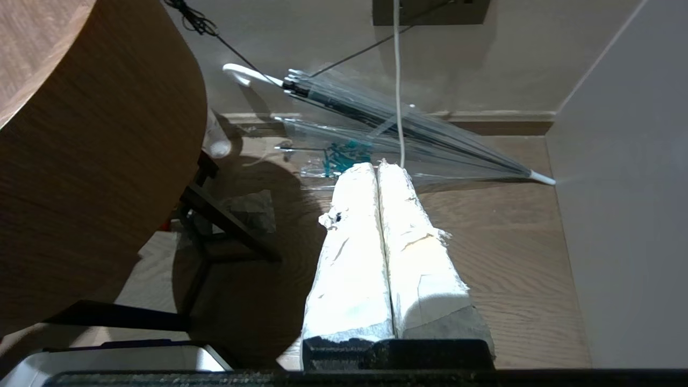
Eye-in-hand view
Of pixel (610, 214) and pixel (675, 324), the one with the larger depth is pixel (610, 214).
In this image, the depth of pixel (380, 72) is roughly sixty-seven centimetres.
Pixel (399, 115) sits sixty-eight centimetres from the camera.
